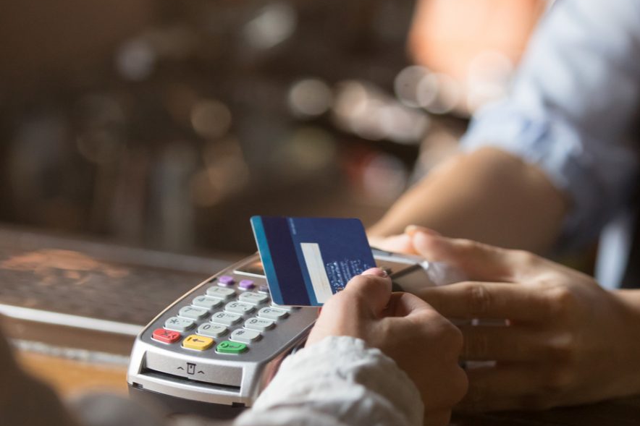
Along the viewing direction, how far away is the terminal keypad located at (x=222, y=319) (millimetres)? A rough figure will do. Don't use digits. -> Six hundred sixty-two millimetres.
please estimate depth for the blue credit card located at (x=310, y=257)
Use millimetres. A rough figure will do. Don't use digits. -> Six hundred eighty-three millimetres.
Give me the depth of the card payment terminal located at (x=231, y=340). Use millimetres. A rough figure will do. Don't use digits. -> Six hundred thirty-nine millimetres.
